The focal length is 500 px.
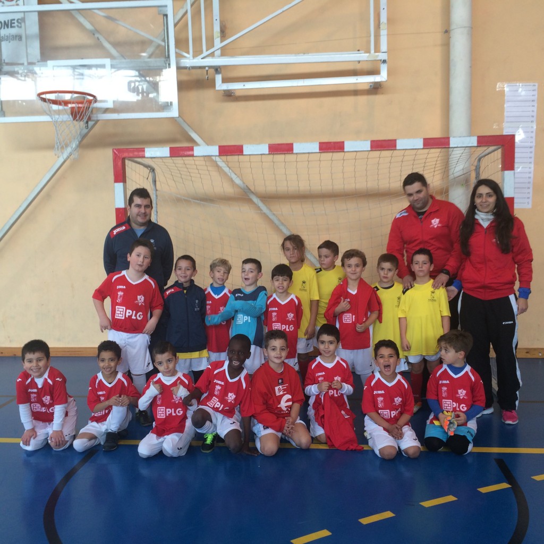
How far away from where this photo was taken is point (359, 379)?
5113mm

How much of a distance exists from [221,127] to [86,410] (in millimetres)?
3377

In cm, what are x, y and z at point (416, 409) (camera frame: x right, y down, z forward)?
(119, 113, 408)

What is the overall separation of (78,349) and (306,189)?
11.0 ft

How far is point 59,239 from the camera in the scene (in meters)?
6.02

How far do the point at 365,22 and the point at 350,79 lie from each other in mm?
804

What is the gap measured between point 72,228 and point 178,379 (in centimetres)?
329

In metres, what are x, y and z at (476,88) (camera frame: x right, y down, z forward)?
(2.26, -2.02, 5.46)

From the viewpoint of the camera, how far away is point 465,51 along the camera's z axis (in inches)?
204

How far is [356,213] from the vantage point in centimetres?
569

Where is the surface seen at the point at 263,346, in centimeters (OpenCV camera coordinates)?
(-7, 61, 409)

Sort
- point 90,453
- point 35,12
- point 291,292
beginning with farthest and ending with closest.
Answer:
point 35,12 → point 291,292 → point 90,453

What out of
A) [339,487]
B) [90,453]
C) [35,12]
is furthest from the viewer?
[35,12]

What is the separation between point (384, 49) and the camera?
511 centimetres

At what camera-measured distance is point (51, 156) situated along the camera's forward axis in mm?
5926

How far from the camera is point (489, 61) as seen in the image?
542 cm

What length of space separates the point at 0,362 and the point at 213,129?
369 cm

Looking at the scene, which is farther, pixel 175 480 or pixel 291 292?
pixel 291 292

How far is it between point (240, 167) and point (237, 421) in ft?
10.3

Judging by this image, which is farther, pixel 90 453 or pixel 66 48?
pixel 66 48

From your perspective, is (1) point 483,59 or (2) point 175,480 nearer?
(2) point 175,480

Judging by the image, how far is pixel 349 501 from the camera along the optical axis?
8.98ft

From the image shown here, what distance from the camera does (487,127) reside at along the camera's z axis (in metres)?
5.49
